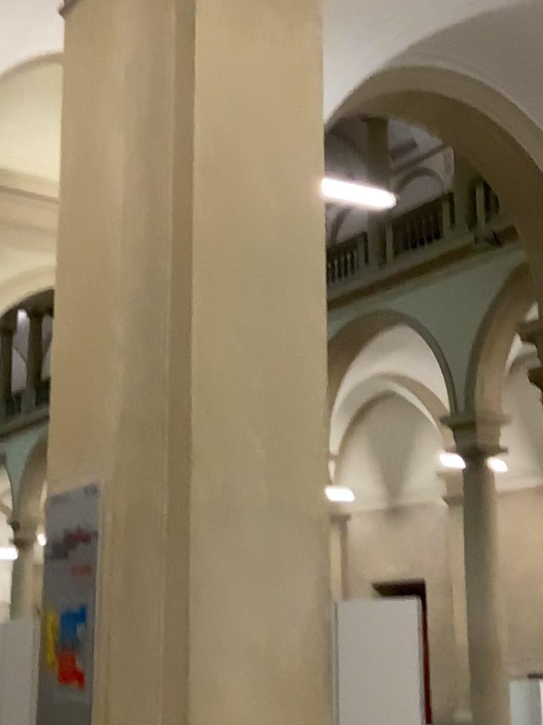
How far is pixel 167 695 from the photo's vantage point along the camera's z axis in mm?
3561

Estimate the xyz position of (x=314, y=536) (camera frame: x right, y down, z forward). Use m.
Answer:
(0.14, 0.57, 3.81)

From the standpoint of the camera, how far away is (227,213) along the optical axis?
154 inches

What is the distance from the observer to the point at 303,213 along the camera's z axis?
4.03 m

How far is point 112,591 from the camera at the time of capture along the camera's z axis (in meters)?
3.68

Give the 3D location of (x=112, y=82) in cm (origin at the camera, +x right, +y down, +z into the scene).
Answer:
(-56, -99, 415)

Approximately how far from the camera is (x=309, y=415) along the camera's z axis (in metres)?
3.89

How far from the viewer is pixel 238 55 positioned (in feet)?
13.3

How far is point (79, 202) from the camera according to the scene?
13.7ft

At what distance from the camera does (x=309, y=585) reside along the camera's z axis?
148 inches

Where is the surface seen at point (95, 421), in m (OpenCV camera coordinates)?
(-0.58, 0.20, 3.87)

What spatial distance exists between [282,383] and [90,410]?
64cm

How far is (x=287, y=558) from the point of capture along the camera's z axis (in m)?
3.73
